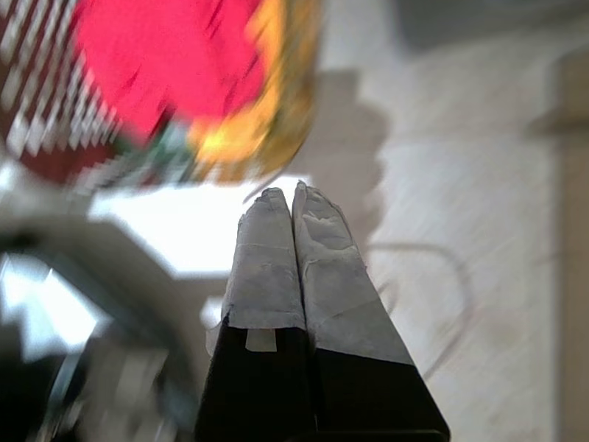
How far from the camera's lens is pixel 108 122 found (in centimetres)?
56.0

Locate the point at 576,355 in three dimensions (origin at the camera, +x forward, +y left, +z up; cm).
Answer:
(70.8, -39.7, -19.1)

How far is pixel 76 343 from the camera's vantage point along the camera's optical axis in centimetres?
44.2

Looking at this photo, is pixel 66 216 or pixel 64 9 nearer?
pixel 64 9

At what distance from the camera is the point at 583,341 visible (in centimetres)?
70.0

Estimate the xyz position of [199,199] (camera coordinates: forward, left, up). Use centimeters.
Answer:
(68.5, 13.9, 3.2)

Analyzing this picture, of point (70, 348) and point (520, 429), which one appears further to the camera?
point (520, 429)

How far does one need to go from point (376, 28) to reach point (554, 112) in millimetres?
283

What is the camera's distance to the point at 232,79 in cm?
48.4

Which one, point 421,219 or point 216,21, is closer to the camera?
point 216,21

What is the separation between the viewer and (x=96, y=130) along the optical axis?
1.777 ft

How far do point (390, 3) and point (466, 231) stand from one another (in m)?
0.346

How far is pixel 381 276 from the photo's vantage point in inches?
28.52

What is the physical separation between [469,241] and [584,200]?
0.155 m

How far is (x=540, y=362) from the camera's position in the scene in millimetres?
739

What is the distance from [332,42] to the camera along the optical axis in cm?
67.9

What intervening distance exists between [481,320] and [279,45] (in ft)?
1.651

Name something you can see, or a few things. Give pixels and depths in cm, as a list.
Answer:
- basket (28, 102): 41.9 cm
